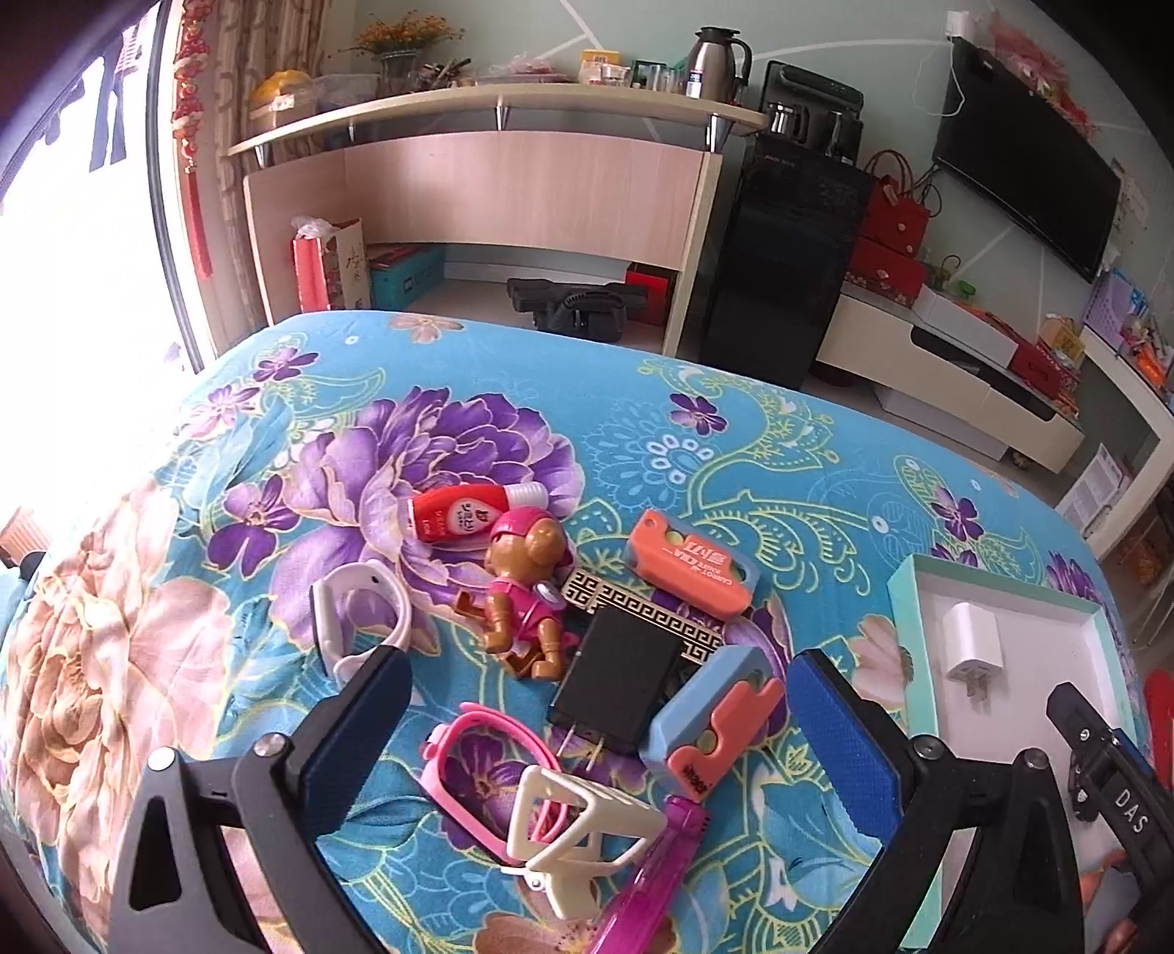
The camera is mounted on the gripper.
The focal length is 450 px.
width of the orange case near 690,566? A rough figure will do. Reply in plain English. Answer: I'd say 3 cm.
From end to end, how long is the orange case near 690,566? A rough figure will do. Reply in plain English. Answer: close to 7 cm
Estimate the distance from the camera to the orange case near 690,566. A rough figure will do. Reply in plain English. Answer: Somewhere near 22 cm.
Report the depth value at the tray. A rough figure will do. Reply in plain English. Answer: Around 21 cm.
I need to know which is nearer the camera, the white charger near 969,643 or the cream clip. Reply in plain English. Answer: The cream clip is nearer the lens.
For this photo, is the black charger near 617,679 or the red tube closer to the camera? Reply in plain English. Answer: The black charger.
